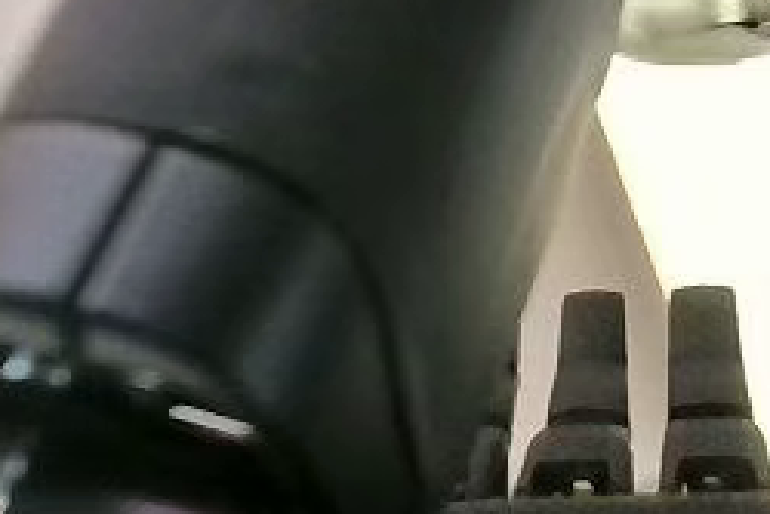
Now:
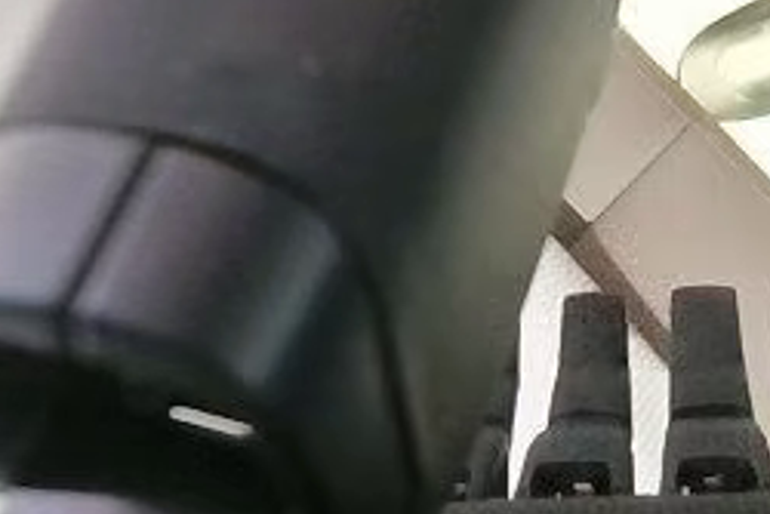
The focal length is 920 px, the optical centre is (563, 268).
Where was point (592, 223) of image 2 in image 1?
hidden
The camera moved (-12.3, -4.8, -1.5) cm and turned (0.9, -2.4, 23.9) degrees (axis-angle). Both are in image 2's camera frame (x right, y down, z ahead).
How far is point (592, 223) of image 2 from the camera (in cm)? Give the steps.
Match in image 1: hidden, so can't triangulate
Depth by eye ≈ 46.3 cm
